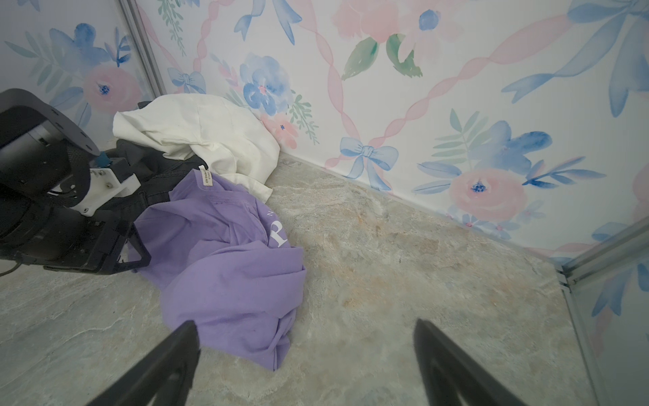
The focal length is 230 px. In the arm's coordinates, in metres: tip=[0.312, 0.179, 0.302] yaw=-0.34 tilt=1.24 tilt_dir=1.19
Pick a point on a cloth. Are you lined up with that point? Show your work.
Cloth: pixel (226, 269)
Spot straight below the gripper: below the picture
Error right in the picture: about -0.088 m
Error up in the picture: about 0.126 m
Picture right, in the arm's axes = (cos(yaw), sin(yaw)) = (cos(-0.34), sin(-0.34)) = (0.943, -0.333)
Picture up, in the arm's axes = (-sin(yaw), cos(yaw)) = (0.333, 0.943)
Move = error right * picture right + error up * picture up = -0.088 * (0.943, -0.333) + 0.126 * (0.333, 0.943) = (-0.041, 0.148) m
Target = tip + move = (0.312, 0.179) + (-0.041, 0.148) = (0.271, 0.327) m
Distance to move = sqrt((-0.041)^2 + 0.148^2) = 0.154 m
Lined up (within 0.02 m)? 0.154 >= 0.02, so no
